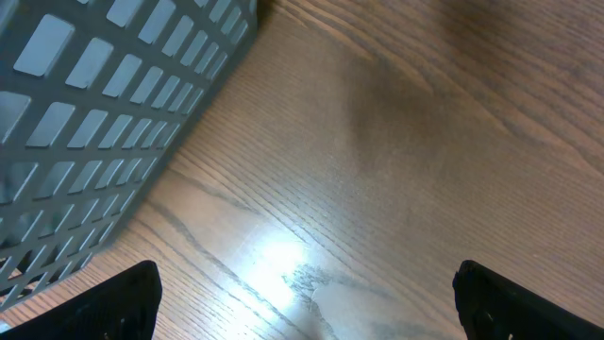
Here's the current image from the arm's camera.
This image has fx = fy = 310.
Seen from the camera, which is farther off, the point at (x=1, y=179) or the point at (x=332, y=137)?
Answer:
The point at (x=332, y=137)
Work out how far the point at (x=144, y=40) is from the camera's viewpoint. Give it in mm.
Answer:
165 millimetres
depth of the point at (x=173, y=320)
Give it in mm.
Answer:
318 millimetres
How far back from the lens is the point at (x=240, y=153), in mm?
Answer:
307 millimetres
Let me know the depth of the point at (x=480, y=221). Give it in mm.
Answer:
274 millimetres
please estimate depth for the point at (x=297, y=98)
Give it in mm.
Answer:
299 millimetres
